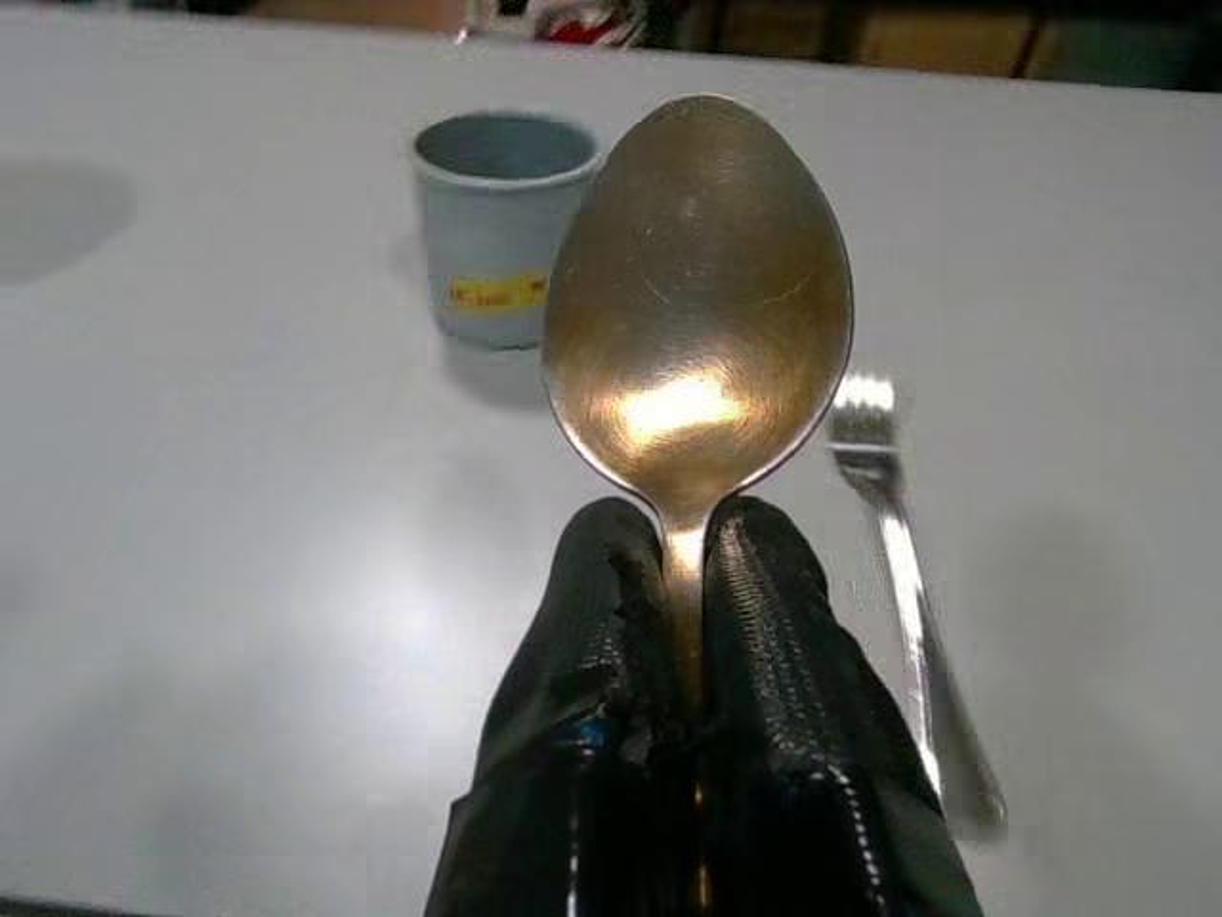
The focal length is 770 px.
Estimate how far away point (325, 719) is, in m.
0.212
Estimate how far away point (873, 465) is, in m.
0.291
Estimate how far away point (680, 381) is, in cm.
11.4
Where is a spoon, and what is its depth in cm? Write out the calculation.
Location: (697, 325)
Endpoints: (544, 339), (797, 445)
Apparent span = sqrt((797 - 544)**2 + (445 - 339)**2) = 274 px
True span ~ 4.2 cm
Depth = focal length * true span / apparent span = 770 * 4.2 / 274 = 11.8 cm
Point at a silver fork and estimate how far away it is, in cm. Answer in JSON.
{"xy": [863, 411], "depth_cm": 31.3}
